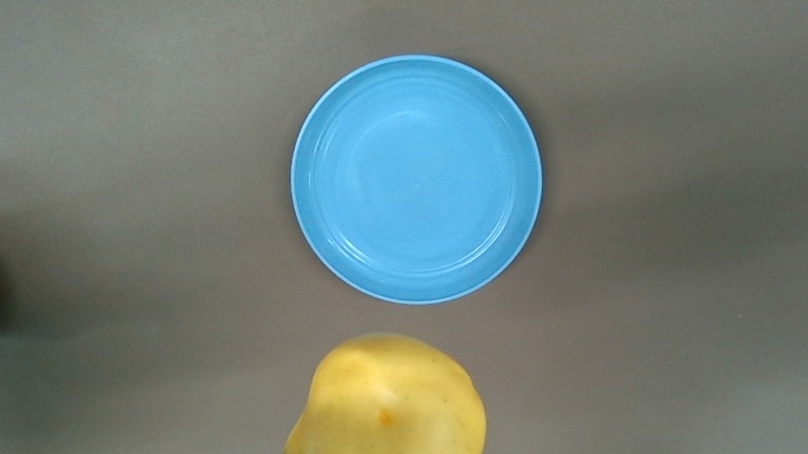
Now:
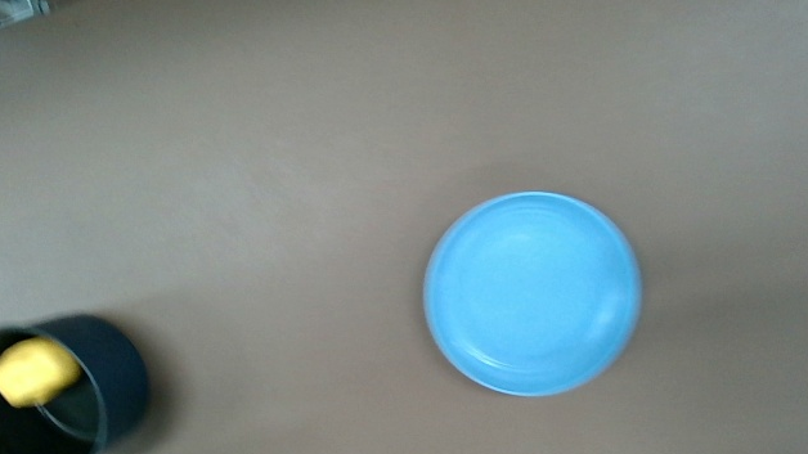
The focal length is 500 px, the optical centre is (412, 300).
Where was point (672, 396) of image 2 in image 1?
[570, 306]
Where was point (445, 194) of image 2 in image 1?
[314, 52]
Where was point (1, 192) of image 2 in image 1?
out of view
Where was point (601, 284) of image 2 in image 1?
[501, 179]
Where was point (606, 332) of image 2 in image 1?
[503, 235]
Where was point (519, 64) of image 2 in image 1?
out of view
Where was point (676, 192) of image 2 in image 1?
[602, 64]
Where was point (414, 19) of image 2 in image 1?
out of view
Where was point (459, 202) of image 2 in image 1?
[333, 64]
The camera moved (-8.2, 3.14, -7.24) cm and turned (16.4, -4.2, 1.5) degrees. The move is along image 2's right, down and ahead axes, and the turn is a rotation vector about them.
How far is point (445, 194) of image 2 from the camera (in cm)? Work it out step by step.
Same point in image 1: (314, 52)
Lens distortion: small
Corrected for the turn = (314, 52) rotated by (-16.4, 4.2, -1.5) degrees = (355, 216)
Shift in x = 355 - 445 = -90 px
Pixels from centre = 355 - 412 = -57 px
Depth = (focal length * move right - pixels from centre * move ahead) / shift = (500 * (-8.2) - (-57) * (-7.24)) / (-90) = (-4100 - 412.68) / (-90) = -4512.68 / (-90) = 50.1 cm
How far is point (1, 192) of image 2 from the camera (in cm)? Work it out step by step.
Same point in image 1: out of view, so can't triangulate
Depth by eye: about 54.9 cm
